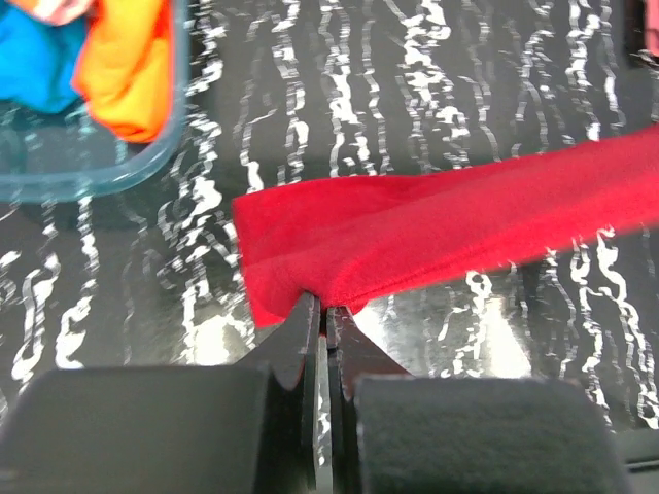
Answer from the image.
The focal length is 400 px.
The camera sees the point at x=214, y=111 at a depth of 17.9 inches.
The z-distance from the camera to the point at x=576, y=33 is 20.8 inches.
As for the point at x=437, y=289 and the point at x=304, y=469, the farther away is the point at x=437, y=289.
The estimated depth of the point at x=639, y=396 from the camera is 17.9 inches.
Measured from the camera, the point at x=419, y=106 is 19.0 inches away.
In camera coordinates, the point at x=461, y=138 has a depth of 19.0 inches.
